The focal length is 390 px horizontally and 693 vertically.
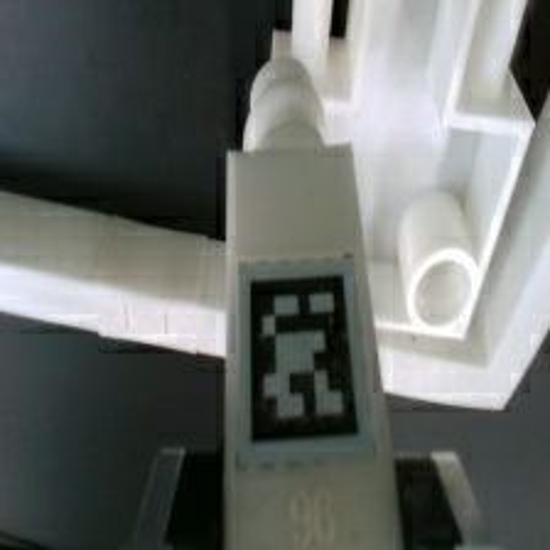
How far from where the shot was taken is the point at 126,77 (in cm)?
18.1

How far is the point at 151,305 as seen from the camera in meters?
0.200

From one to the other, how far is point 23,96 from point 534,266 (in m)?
0.245

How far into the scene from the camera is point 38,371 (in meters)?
0.270

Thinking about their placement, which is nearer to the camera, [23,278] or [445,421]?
[23,278]

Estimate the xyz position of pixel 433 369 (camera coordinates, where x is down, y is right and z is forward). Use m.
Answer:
(0.030, 0.083, 0.208)

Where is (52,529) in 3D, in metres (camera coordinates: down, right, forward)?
(0.134, -0.209, 0.359)

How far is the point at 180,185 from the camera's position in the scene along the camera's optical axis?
0.203 meters

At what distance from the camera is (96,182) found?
20.5 centimetres

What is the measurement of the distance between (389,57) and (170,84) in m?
0.100

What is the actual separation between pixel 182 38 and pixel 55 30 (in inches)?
2.26

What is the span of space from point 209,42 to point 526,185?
15.3 centimetres

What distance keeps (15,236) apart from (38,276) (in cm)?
1.9

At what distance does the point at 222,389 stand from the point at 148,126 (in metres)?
0.118

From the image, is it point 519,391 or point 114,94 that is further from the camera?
point 519,391

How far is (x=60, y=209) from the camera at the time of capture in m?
0.210

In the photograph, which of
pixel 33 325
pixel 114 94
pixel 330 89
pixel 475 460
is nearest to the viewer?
pixel 330 89

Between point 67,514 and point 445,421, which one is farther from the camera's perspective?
point 67,514

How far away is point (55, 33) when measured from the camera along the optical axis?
17.4cm

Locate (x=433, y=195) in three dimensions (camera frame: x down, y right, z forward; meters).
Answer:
(-0.022, 0.079, 0.198)

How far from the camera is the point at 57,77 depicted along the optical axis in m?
0.182

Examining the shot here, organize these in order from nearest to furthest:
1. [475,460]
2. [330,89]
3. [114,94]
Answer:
[330,89] < [114,94] < [475,460]

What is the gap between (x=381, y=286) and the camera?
8.20 inches
